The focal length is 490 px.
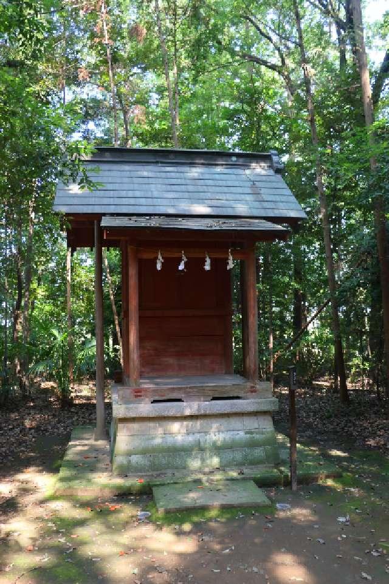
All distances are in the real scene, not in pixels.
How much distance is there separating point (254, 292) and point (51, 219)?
3.21 metres

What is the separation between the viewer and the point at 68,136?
22.2ft

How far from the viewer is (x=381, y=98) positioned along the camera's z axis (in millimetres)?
12570

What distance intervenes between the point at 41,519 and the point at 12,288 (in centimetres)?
860

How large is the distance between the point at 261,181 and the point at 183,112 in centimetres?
1178

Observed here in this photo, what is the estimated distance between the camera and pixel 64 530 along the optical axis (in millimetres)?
4887

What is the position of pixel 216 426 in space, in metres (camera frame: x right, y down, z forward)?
(0.31, 1.88, 6.80)

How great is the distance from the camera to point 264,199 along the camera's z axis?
26.5 feet

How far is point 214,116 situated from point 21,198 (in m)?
13.0

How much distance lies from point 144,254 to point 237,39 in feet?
40.0

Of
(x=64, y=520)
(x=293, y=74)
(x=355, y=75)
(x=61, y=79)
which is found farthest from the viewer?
(x=293, y=74)

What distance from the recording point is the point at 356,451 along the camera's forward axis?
7930 mm

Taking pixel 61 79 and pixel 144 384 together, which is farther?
pixel 61 79

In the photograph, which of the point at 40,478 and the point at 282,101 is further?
the point at 282,101

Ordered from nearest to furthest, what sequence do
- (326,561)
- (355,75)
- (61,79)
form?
(326,561), (355,75), (61,79)

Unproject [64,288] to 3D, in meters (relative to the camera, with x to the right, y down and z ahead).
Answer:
(-4.16, -0.10, 15.47)

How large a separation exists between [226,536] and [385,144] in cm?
598

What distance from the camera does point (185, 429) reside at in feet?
22.1

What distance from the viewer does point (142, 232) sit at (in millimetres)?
6695

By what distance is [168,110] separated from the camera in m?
19.0

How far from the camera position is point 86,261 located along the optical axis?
1945 centimetres

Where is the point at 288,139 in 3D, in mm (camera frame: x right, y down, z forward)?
(2665, -4330, 13766)

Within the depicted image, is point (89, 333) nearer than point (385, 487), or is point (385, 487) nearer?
point (385, 487)
